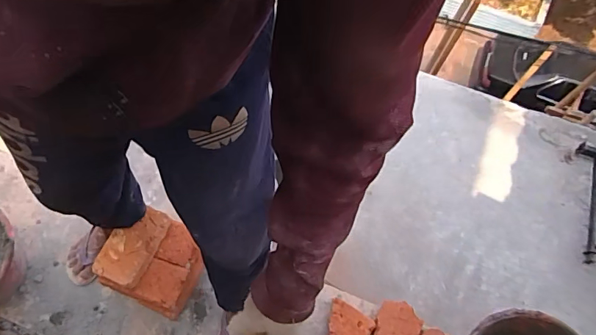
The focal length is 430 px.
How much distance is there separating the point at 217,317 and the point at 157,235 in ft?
0.828

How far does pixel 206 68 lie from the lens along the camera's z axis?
0.378 meters

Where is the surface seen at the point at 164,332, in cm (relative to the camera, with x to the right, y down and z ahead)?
(-33.2, 40.8, 100.9)

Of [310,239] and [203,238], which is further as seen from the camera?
[203,238]

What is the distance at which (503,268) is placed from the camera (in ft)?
8.441

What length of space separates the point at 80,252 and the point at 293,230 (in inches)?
34.69

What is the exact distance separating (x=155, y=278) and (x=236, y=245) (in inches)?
17.35

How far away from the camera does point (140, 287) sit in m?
0.964

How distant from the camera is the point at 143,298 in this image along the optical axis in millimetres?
953

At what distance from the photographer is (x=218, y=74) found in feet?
1.306

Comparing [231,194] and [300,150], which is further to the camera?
[231,194]

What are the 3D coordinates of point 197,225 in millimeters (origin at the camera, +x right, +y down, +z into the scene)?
(-146, 84, 598)

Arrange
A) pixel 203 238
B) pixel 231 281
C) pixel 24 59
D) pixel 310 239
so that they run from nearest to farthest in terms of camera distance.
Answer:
pixel 24 59
pixel 310 239
pixel 203 238
pixel 231 281

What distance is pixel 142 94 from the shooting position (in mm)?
343

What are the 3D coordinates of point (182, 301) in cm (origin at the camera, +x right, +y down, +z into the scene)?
(-28.9, 33.3, 102.1)

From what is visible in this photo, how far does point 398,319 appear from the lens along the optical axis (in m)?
1.047

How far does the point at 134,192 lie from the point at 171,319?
33.7cm

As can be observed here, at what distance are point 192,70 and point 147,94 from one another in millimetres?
44

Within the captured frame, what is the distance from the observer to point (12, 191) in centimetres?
113.5

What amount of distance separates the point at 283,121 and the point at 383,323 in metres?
0.833

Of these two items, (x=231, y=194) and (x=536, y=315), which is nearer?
(x=231, y=194)

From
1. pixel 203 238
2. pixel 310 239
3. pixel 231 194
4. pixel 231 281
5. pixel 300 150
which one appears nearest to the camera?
pixel 300 150

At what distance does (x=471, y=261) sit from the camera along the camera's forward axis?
2590 mm
